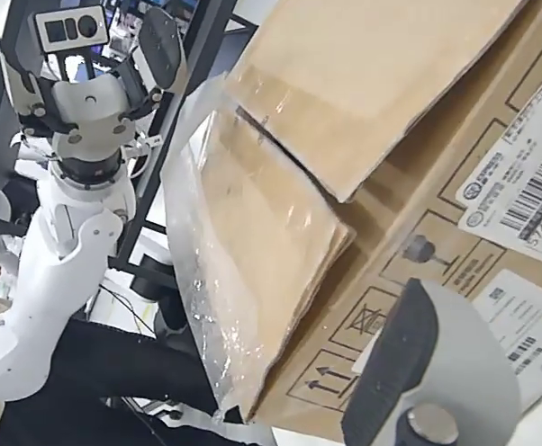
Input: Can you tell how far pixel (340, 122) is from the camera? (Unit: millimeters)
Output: Pixel (340, 122) sits about 222 mm away.
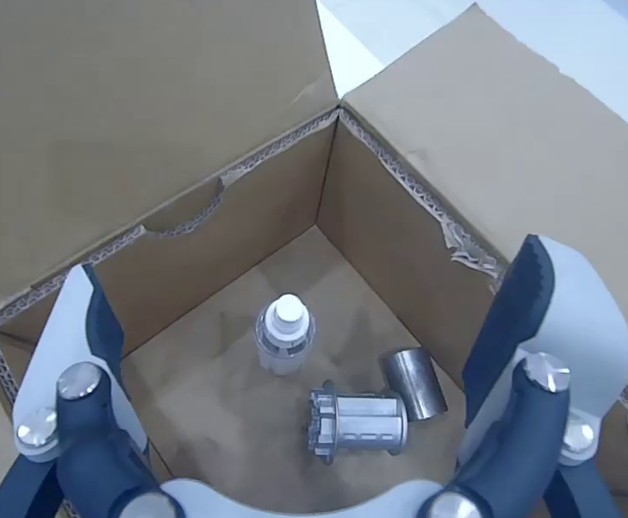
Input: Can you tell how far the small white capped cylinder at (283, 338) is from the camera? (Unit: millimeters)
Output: The small white capped cylinder at (283, 338) sits about 249 mm away.
